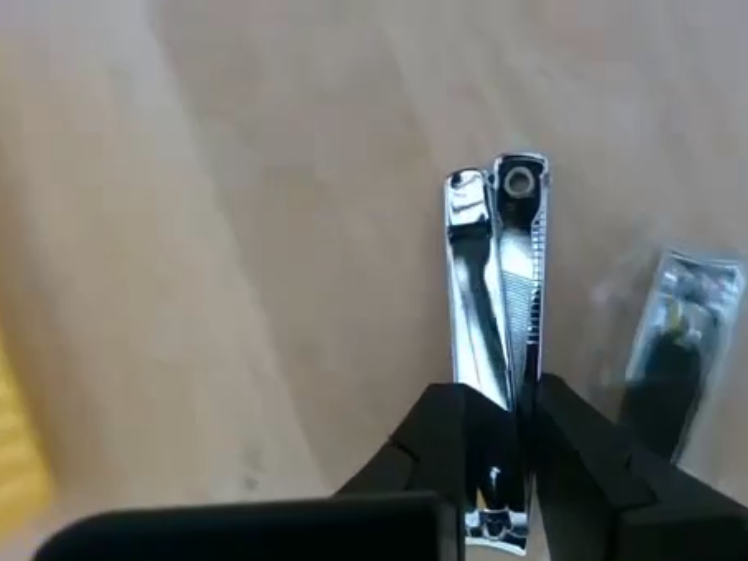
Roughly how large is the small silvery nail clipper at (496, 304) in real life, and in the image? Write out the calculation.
Actual size ≈ 6.3 cm
Edge pixels: (496, 158), (496, 546)
Size in the image = 546 - 158 = 388 px
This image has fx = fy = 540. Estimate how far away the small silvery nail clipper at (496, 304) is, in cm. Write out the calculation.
Distance from the camera = focal length * actual size / size in the image = 540 * 6.3 / 388 = 8.8 cm
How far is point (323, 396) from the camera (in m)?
0.090
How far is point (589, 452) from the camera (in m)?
0.072
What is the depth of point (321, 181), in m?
0.087
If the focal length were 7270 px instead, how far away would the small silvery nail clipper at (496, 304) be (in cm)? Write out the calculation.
Distance from the camera = focal length * actual size / size in the image = 7270 * 6.3 / 388 = 118.0 cm
